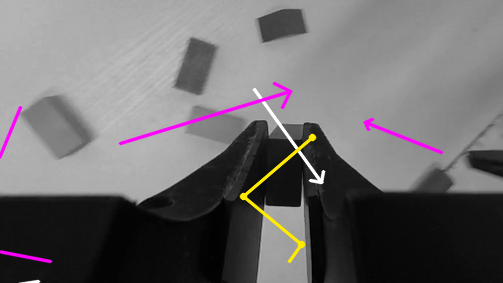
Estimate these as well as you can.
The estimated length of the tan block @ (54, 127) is 51 millimeters.
